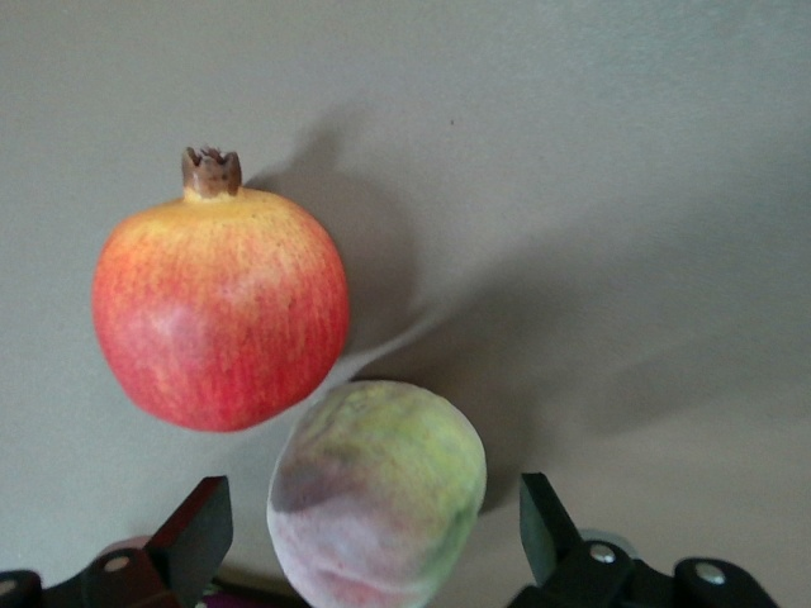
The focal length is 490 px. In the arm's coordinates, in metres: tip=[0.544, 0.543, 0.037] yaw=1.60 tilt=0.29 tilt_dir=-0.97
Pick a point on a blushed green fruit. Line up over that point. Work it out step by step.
Blushed green fruit: pixel (375, 497)
Going straight down, the gripper lands at: (376, 484)
Gap right in the image ~ 0.006 m
Gap up in the image ~ 0.011 m (measured parallel to the ground, though from here the point appears below the landing spot)
Image right, in the arm's axes = (cos(yaw), sin(yaw)) = (cos(1.60), sin(1.60)) = (-0.029, 1.000)
Image up, in the arm's axes = (-sin(yaw), cos(yaw)) = (-1.000, -0.029)
Move = gap right * image right + gap up * image up = 0.006 * (-0.029, 1.000) + 0.011 * (-1.000, -0.029) = (-0.011, 0.006) m
Goal = tip + move = (0.544, 0.543) + (-0.011, 0.006) = (0.533, 0.549) m
Distance to move = sqrt((-0.011)**2 + 0.006**2) = 0.013 m
Lined up to begin with (within 0.02 m)? 0.013 < 0.02, so yes
